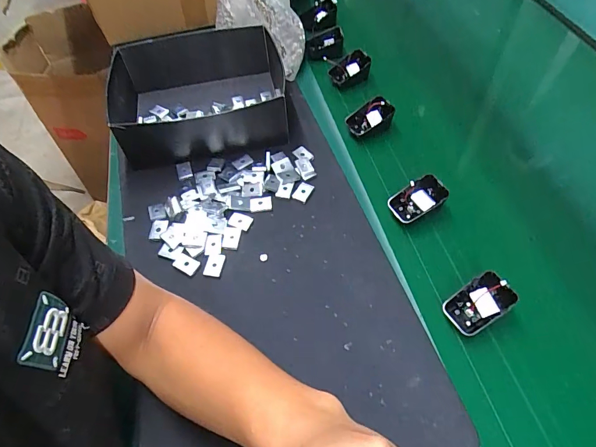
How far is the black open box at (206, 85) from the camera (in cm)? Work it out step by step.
Endpoints: (107, 111), (286, 80)
Actual size ≈ 28.1 cm
Apparent size = sqrt((286 - 107)^2 + (111 - 80)^2) = 182 px
Focal length ≈ 400 px
Depth = focal length * actual size / apparent size = 400 * 28.1 / 182 = 61.8 cm
